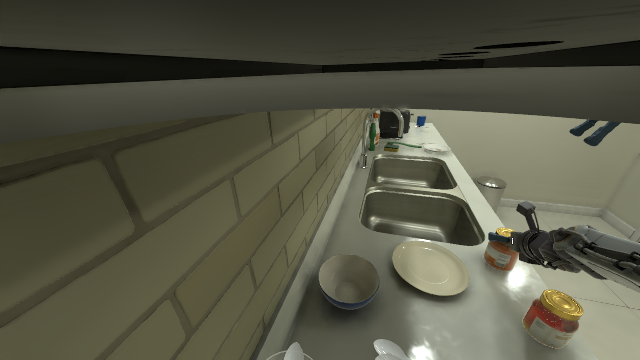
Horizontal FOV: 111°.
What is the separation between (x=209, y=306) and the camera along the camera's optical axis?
0.855 feet

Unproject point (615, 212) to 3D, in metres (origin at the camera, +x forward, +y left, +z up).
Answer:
(2.154, -2.840, -0.312)

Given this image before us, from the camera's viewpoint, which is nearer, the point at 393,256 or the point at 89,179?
the point at 89,179

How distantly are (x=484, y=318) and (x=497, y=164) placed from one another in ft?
7.966

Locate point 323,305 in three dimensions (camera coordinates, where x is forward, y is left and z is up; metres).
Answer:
(0.557, -0.009, -0.312)

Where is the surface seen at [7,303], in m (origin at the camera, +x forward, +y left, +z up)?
(0.115, 0.160, -0.063)

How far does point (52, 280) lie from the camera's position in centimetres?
13.0

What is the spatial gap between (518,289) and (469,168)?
2.232 metres

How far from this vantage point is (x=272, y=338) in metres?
0.417

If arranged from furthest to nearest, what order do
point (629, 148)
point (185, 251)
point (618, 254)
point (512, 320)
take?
point (629, 148) → point (512, 320) → point (618, 254) → point (185, 251)

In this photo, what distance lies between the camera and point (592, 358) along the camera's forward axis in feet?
1.446

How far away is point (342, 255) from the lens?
0.617 m

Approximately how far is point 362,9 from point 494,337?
0.673m

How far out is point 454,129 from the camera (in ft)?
7.688

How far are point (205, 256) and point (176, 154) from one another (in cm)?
11.8

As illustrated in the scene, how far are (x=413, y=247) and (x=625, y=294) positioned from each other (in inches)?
80.18

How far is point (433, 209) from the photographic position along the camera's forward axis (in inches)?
42.57

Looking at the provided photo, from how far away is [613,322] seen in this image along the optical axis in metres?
1.363

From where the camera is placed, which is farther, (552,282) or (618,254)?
(552,282)

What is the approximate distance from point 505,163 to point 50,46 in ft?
9.995

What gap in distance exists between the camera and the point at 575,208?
7.615 feet

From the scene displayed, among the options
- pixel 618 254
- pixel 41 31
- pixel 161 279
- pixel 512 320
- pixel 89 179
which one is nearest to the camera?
pixel 41 31

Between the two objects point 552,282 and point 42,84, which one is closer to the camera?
point 42,84
